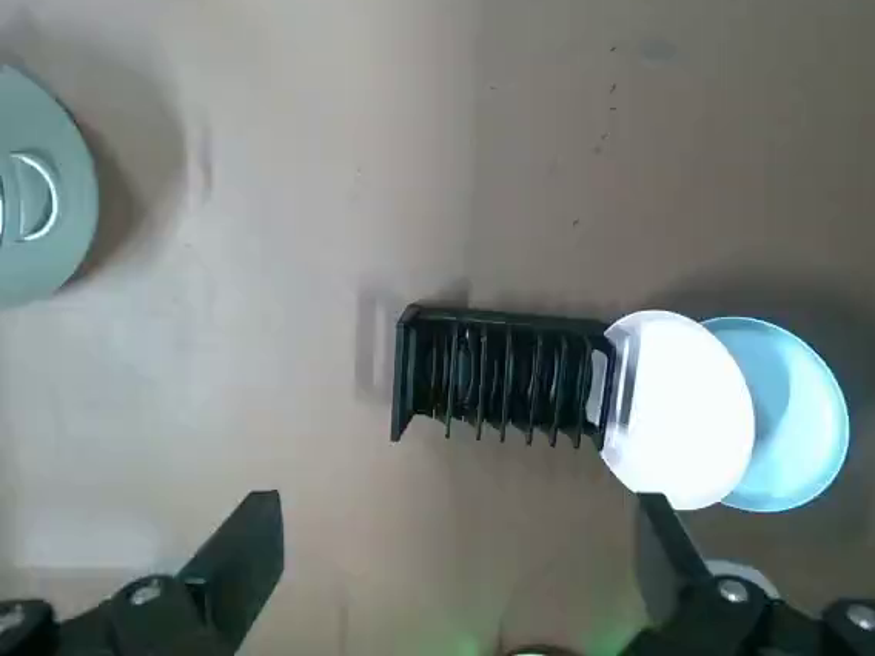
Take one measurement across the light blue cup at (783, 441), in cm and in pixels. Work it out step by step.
True span ≈ 16.9 cm
Opposite edges: (770, 324), (791, 508)
Span in pixels = √((791 - 770)² + (508 - 324)²) = 185 px
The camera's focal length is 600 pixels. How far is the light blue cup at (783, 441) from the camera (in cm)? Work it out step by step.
Depth = focal length × true span / span in pixels = 600 × 16.9 / 185 = 54.8 cm
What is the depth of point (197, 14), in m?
0.583
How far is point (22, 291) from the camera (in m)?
0.581
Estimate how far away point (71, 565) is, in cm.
69.1
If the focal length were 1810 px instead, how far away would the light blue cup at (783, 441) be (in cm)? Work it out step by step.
Depth = focal length × true span / span in pixels = 1810 × 16.9 / 185 = 165.3 cm
